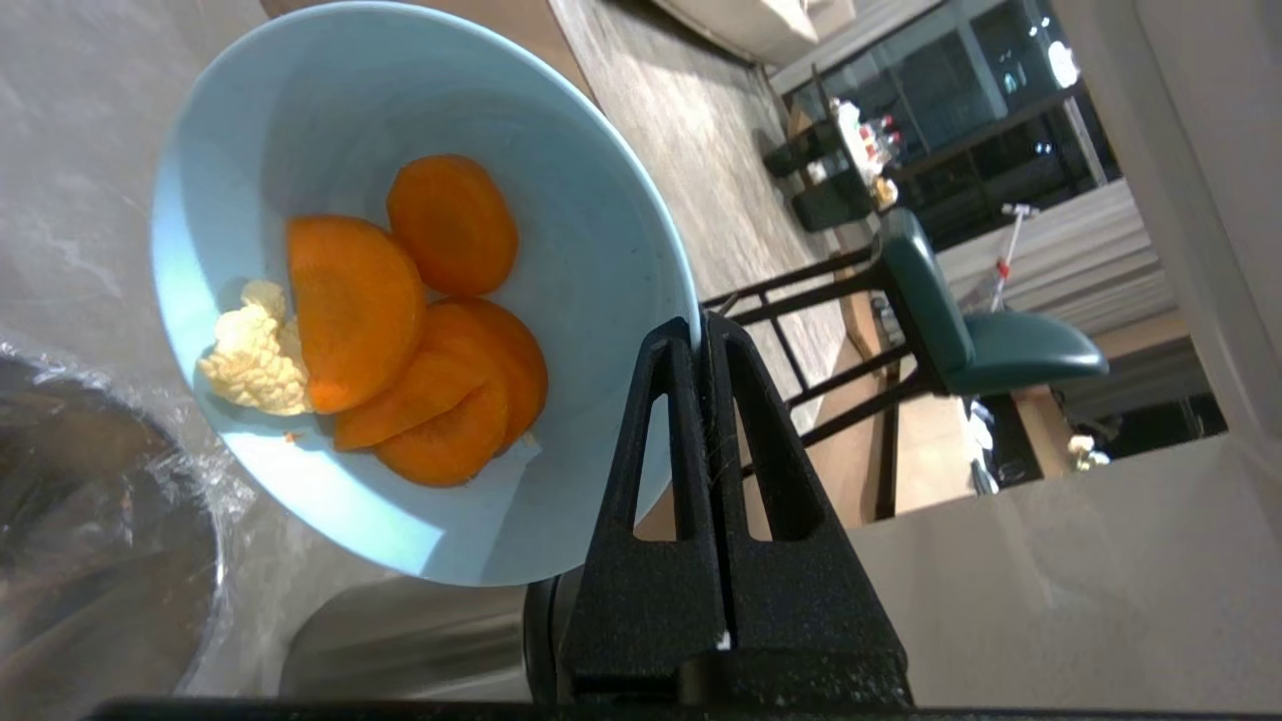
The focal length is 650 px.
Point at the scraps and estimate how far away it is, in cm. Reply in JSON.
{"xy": [401, 320], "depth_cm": 14.9}
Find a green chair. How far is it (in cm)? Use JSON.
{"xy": [982, 341], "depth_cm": 142.2}
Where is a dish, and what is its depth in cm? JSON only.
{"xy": [301, 111], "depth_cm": 13.5}
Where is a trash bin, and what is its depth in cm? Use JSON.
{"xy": [81, 542], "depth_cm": 33.2}
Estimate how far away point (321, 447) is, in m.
0.158
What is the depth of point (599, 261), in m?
0.157
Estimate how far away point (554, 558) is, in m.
0.148
